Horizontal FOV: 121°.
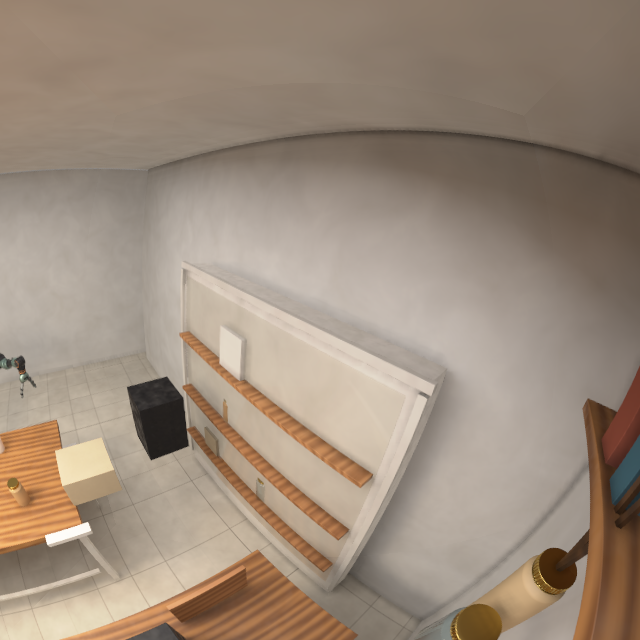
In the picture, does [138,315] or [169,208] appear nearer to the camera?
[169,208]

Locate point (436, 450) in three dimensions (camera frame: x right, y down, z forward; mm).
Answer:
(499, 559, 1145)

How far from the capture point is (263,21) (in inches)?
15.43

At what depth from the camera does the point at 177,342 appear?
2913mm

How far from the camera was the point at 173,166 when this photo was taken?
2517 millimetres

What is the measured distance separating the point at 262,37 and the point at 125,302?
419.8 centimetres

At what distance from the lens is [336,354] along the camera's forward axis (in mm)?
1127

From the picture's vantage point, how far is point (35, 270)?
254.6 centimetres

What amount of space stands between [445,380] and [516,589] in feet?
2.84

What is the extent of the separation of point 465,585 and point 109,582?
7.472ft

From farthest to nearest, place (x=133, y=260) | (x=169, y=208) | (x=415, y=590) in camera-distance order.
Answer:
1. (x=133, y=260)
2. (x=169, y=208)
3. (x=415, y=590)

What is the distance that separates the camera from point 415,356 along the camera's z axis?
1076 mm

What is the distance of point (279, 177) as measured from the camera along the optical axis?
1.52m

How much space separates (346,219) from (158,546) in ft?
8.29

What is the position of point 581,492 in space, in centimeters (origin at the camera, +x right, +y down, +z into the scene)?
(88.8, 58.6, 62.8)

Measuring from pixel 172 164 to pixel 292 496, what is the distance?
3067 millimetres

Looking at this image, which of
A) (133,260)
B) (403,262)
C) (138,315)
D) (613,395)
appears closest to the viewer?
(613,395)

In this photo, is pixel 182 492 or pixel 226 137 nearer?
pixel 226 137

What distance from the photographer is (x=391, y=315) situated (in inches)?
47.74

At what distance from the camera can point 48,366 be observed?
297.4cm

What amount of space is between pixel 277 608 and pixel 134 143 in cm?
279.8

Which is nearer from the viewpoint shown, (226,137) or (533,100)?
(533,100)

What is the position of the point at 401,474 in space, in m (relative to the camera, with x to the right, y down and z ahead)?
(0.356, 0.674, 1.168)
